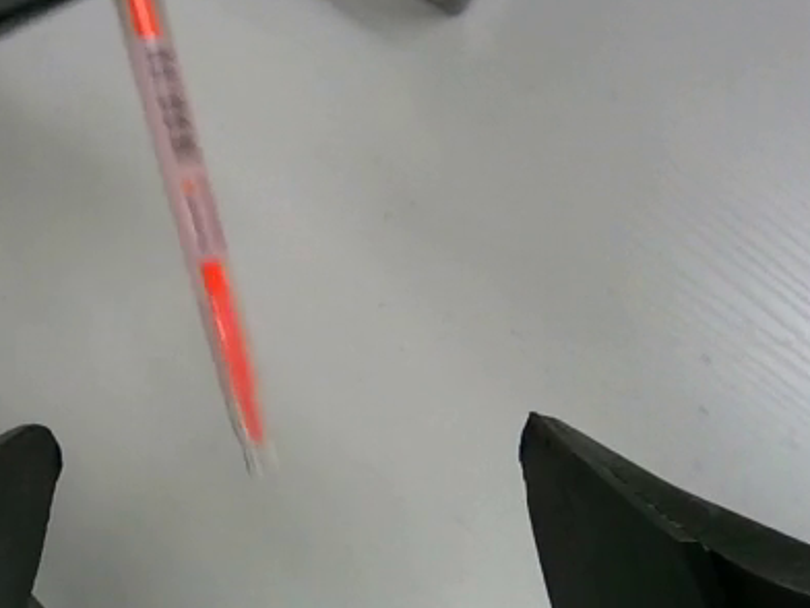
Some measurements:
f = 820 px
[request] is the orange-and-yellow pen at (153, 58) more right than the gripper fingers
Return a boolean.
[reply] False
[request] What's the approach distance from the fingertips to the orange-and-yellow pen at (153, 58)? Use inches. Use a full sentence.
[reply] The fingertips would draw even with the orange-and-yellow pen at (153, 58) after a forward move of 2.8 in.
